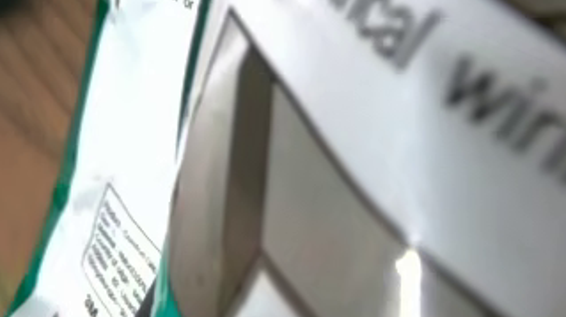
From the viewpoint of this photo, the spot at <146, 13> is 10.0 cm away.
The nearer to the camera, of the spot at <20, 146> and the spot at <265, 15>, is the spot at <265, 15>.
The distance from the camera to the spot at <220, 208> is 7.0 cm.
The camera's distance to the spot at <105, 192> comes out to 11.6 cm.
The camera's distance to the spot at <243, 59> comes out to 6.9 cm.
